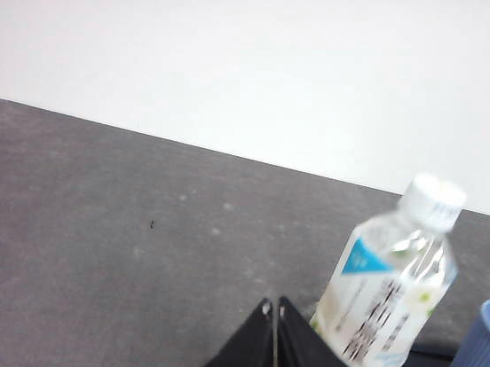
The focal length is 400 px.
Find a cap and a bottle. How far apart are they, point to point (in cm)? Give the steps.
Cap: at (433, 201), depth ≈ 21.1 cm
Bottle: at (396, 269), depth ≈ 21.6 cm
Gap in the image plane ≈ 4.1 cm
Depth gap = 21.6 - 21.1 = 0.5 cm
Straight-line distance = √(gap in the image plane² + depth gap²) = √(4.1² + 0.5²) = 4.1 cm
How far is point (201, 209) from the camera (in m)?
0.545
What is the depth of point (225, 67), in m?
0.661
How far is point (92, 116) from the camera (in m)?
0.679
